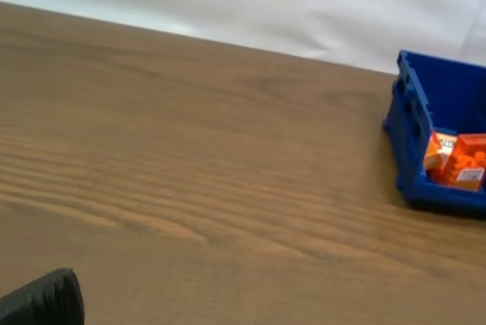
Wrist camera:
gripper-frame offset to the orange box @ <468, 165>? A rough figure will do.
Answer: right 13 cm, down 12 cm, forward 27 cm
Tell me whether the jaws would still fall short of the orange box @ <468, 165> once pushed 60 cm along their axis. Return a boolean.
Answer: false
